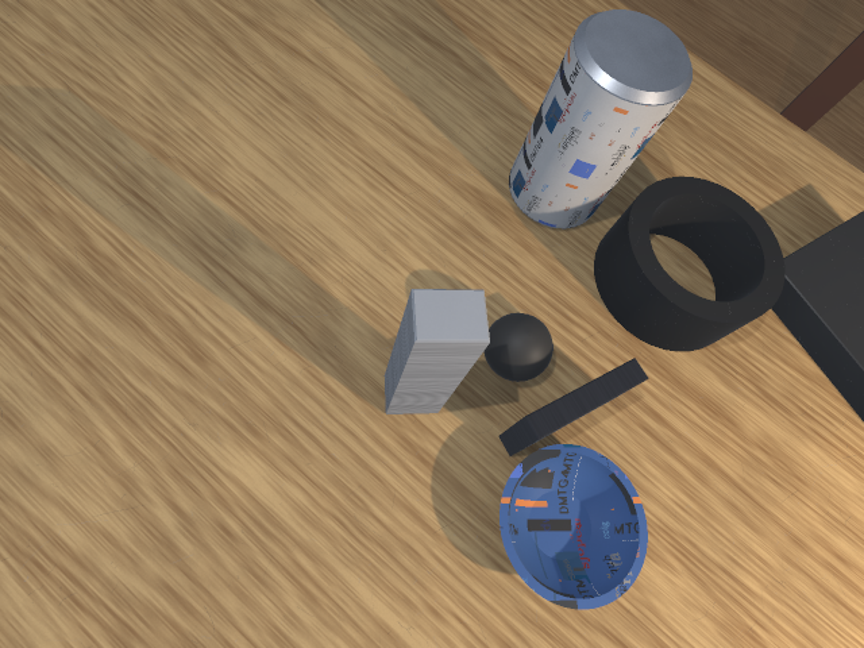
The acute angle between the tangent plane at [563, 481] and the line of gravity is 49 degrees.
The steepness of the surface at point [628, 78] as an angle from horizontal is 1 degree.
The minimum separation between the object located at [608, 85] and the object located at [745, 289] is 1.5 cm.
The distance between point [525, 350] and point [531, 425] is 4.5 cm.
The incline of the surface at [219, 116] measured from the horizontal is 0 degrees.
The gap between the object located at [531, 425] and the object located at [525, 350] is 1.8 cm.
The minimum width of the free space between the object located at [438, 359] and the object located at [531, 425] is 3.7 cm.
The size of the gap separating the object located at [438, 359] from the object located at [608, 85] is 13.2 cm.
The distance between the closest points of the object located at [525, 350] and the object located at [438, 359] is 2.8 cm.
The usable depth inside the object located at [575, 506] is 1.9 cm.
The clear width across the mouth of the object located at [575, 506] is 7.1 cm.
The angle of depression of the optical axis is 65 degrees.
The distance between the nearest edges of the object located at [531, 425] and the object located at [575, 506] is 0.4 cm.
